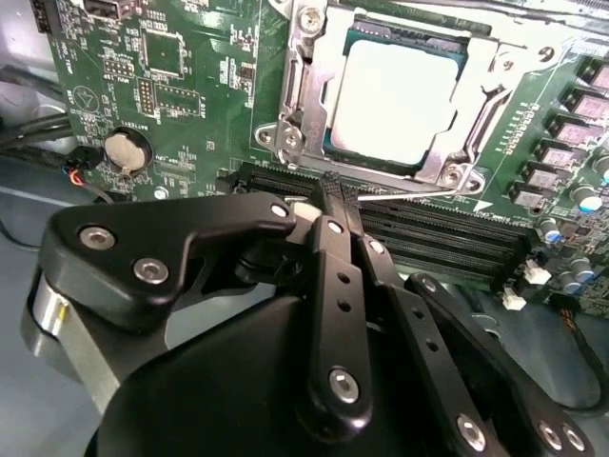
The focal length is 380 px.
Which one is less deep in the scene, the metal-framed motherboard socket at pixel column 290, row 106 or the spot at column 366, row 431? The spot at column 366, row 431.
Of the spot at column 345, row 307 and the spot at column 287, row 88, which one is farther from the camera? The spot at column 287, row 88.
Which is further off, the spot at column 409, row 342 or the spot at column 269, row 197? The spot at column 269, row 197.
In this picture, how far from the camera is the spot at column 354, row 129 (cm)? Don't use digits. Fifteen centimetres.
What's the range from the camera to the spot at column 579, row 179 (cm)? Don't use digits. Sixteen centimetres.
